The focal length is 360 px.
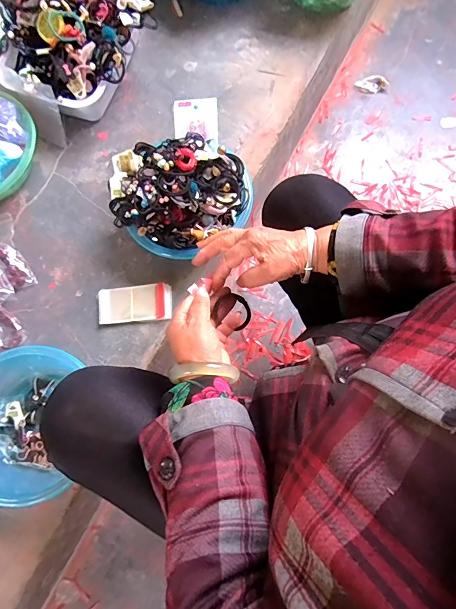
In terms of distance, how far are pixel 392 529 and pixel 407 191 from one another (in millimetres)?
918

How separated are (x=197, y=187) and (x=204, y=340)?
313 millimetres

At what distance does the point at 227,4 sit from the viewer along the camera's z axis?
2.732 feet

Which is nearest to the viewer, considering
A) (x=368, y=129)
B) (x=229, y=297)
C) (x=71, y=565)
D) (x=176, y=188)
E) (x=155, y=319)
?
(x=229, y=297)

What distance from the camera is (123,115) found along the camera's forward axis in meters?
0.769

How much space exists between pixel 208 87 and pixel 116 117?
20.3 cm

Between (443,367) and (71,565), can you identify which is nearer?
(443,367)

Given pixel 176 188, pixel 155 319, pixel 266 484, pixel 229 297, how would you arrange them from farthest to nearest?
pixel 155 319, pixel 176 188, pixel 229 297, pixel 266 484

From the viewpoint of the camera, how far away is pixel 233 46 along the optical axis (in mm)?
813

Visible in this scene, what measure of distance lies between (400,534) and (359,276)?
265mm

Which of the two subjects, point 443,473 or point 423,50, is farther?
point 423,50

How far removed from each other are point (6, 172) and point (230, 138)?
42.0 centimetres

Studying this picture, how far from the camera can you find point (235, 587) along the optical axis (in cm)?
25.0

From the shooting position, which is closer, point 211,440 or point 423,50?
point 211,440

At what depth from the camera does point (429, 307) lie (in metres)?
0.246

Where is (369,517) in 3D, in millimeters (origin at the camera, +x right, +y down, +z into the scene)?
(72, 108, 174)

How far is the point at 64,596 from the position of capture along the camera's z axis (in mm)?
702

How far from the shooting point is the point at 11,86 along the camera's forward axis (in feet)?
2.304

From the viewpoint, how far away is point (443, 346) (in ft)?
0.676

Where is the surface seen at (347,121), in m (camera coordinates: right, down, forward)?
(0.326, -0.495, 0.973)

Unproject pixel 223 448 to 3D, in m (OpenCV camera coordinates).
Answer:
(-0.004, 0.132, 0.321)

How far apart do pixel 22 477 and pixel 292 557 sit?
21.12 inches

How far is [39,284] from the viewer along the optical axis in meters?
0.675
